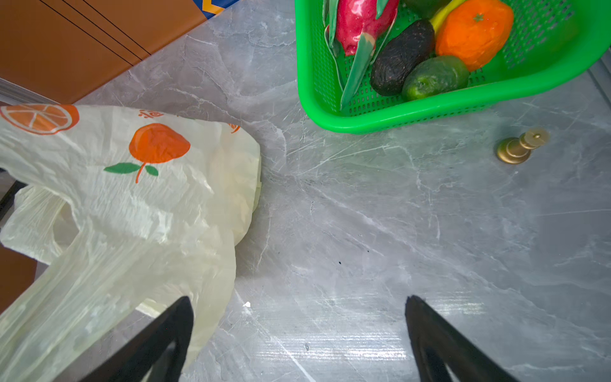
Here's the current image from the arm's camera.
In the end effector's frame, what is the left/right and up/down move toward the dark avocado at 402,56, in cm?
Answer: Right 12.7 cm / up 10.1 cm.
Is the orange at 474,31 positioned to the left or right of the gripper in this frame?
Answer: Right.
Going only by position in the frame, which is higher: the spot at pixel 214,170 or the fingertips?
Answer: The spot at pixel 214,170.
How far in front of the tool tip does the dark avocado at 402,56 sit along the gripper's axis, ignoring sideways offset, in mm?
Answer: Approx. 231 mm.
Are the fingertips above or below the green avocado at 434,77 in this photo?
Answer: Below.
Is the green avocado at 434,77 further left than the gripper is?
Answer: No.
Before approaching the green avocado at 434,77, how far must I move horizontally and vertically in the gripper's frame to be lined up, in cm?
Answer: Right 14.8 cm / up 8.0 cm.
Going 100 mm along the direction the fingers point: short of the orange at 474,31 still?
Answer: Yes.
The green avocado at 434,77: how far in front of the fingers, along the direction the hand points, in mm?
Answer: Approx. 189 mm.
